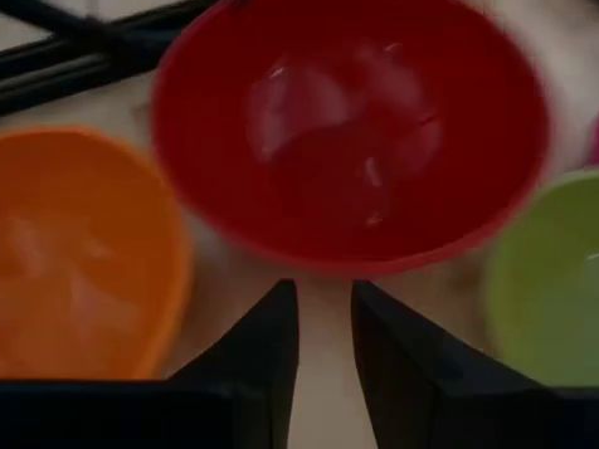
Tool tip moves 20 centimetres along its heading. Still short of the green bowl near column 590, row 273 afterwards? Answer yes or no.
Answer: no
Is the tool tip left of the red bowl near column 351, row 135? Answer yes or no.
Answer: yes
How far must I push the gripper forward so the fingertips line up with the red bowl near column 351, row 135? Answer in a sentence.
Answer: Measured along the approach axis, the fingertips are short of the red bowl near column 351, row 135 by 23.7 centimetres.
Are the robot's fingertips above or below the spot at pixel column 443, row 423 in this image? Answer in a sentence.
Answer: In the image, the robot's fingertips are above the spot at pixel column 443, row 423.
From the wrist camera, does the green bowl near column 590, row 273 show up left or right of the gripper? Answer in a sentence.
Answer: In this image, the green bowl near column 590, row 273 sits on the gripper's right.
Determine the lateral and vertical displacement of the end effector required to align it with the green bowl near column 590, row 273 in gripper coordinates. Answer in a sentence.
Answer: To line the gripper up with the green bowl near column 590, row 273 in its own frame, it should move 21.6 centimetres right and 8.4 centimetres down.
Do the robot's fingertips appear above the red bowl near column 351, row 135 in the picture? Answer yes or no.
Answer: No.
